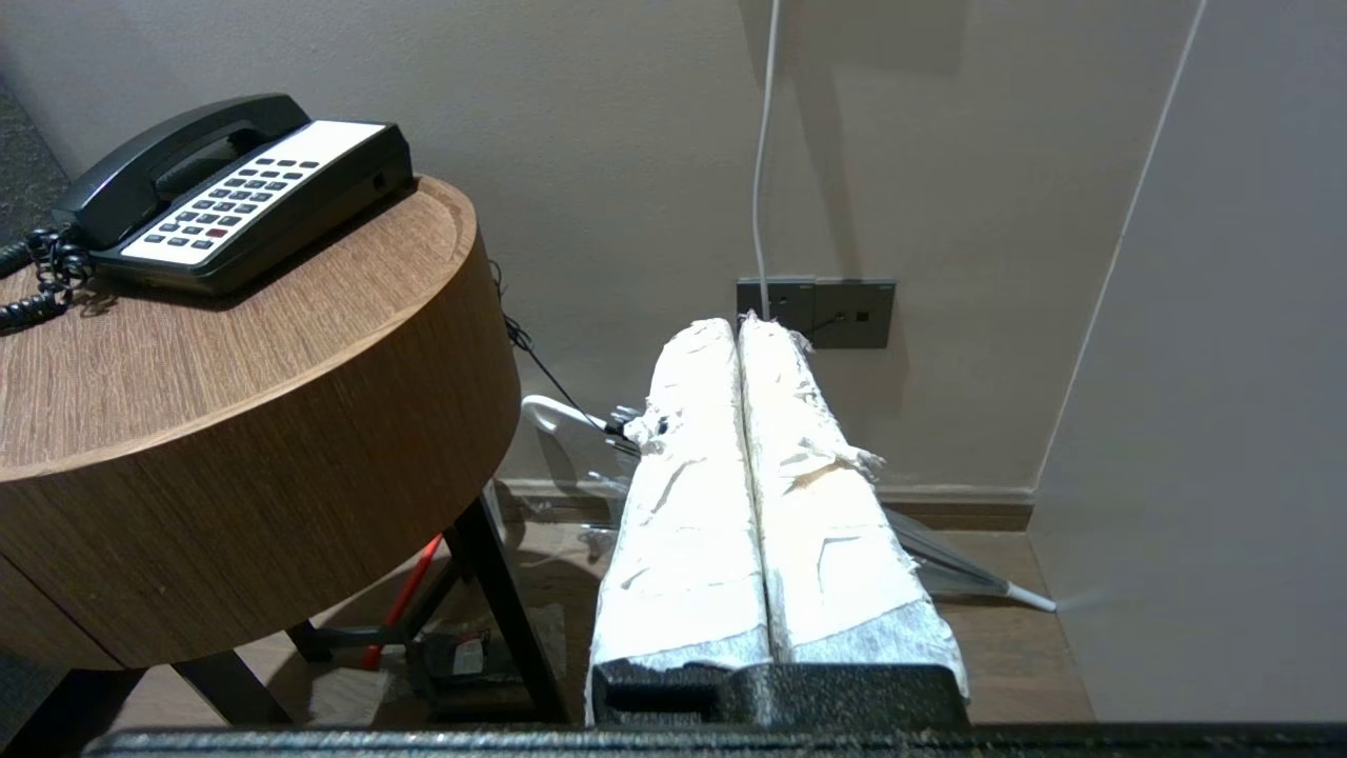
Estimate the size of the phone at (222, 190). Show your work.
True size ≈ 21.2 cm
Edges: (94, 270), (336, 120)
Size in pixels = √((336 − 94)² + (270 − 120)²) = 285 px
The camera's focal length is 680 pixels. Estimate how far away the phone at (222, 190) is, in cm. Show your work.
Distance from the camera = focal length × true size ÷ size in pixels = 680 × 21.2 ÷ 285 = 50.6 cm
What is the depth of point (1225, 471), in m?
0.523
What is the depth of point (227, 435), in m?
0.331
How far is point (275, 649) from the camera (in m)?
0.891
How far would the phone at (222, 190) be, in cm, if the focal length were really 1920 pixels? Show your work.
Distance from the camera = focal length × true size ÷ size in pixels = 1920 × 21.2 ÷ 285 = 142.8 cm
